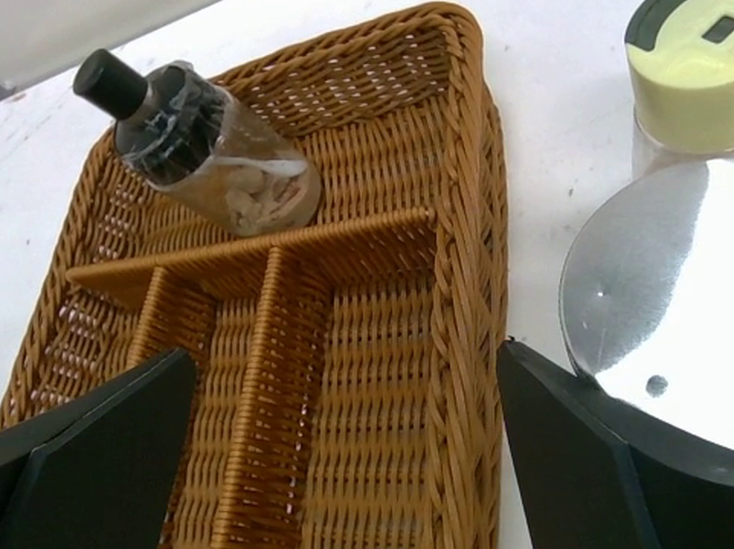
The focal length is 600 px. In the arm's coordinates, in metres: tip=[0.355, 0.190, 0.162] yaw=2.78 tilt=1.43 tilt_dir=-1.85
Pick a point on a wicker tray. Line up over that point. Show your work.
Wicker tray: at (333, 511)
Going straight down, the gripper lands at: (464, 434)
Gap right in the image ≈ -0.087 m
Gap up in the image ≈ -0.009 m
Image right, in the arm's axes = (cos(yaw), sin(yaw)) = (cos(2.78), sin(2.78)) = (-0.935, 0.354)
Image up, in the arm's axes = (-sin(yaw), cos(yaw)) = (-0.354, -0.935)
Move = gap right × image right + gap up × image up = -0.087 × (-0.935, 0.354) + (-0.009) × (-0.354, -0.935) = (0.085, -0.022) m
New position = tip + move = (0.355, 0.190) + (0.085, -0.022) = (0.440, 0.168) m
Length of the move = √(0.085² + (-0.022)²) = 0.088 m
Lined up to begin with (within 0.02 m)? 0.088 ≥ 0.02, so no
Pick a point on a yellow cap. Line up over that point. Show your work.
Yellow cap: at (716, 38)
Going straight down, the gripper lands at: (464, 434)
Gap right in the image ≈ 0.106 m
Gap up in the image ≈ 0.086 m
Image right, in the arm's axes = (cos(yaw), sin(yaw)) = (cos(2.78), sin(2.78)) = (-0.935, 0.354)
Image up, in the arm's axes = (-sin(yaw), cos(yaw)) = (-0.354, -0.935)
Move = gap right × image right + gap up × image up = 0.106 × (-0.935, 0.354) + 0.086 × (-0.354, -0.935) = (-0.130, -0.043) m
New position = tip + move = (0.355, 0.190) + (-0.130, -0.043) = (0.225, 0.147) m
Length of the move = √((-0.130)² + (-0.043)²) = 0.137 m
Lined up to begin with (within 0.02 m)? 0.137 ≥ 0.02, so no
